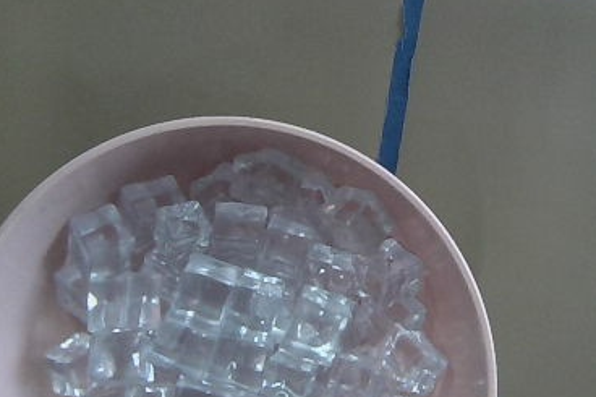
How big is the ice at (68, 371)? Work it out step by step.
True span ≈ 2.4 cm
Endpoints: (68, 339), (68, 396)
Span in pixels = 396 − 339 = 57 px
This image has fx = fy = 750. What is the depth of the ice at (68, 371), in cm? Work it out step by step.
Distance = focal length × true span ÷ span in pixels = 750 × 2.4 ÷ 57 = 31.6 cm
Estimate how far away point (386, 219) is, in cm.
32.5
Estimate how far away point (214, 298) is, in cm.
31.1
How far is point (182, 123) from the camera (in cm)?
27.5
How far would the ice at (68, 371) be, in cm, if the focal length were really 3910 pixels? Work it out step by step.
Distance = focal length × true span ÷ span in pixels = 3910 × 2.4 ÷ 57 = 164.6 cm
